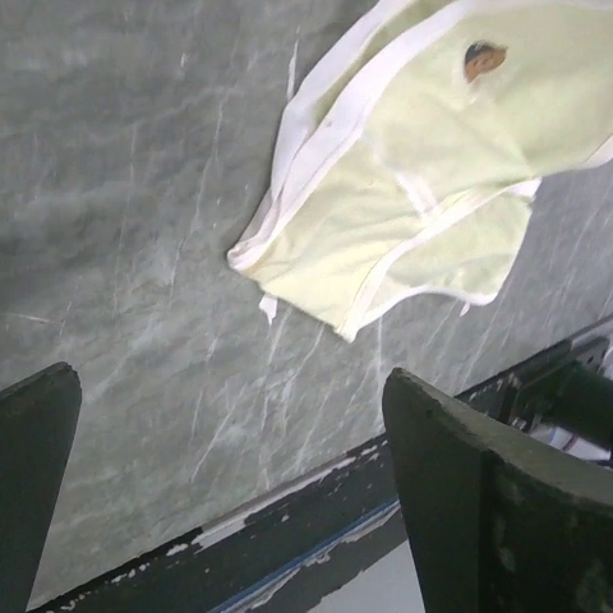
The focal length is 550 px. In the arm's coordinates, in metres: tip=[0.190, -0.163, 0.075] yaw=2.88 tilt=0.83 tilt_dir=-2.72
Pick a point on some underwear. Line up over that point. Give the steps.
Underwear: pixel (451, 166)
Going straight down, the gripper lands at: (114, 302)
Error right in the image ≈ 0.159 m
Error up in the image ≈ 0.036 m
Image right, in the arm's axes = (cos(yaw), sin(yaw)) = (cos(2.88), sin(2.88)) = (-0.966, 0.259)
Image up, in the arm's axes = (-sin(yaw), cos(yaw)) = (-0.259, -0.966)
Move = error right × image right + error up × image up = 0.159 × (-0.966, 0.259) + 0.036 × (-0.259, -0.966) = (-0.163, 0.006) m
Goal = tip + move = (0.190, -0.163) + (-0.163, 0.006) = (0.027, -0.157) m
Distance to move = √((-0.163)² + 0.006²) = 0.163 m
Already lined up (within 0.02 m)? 0.163 ≥ 0.02, so no
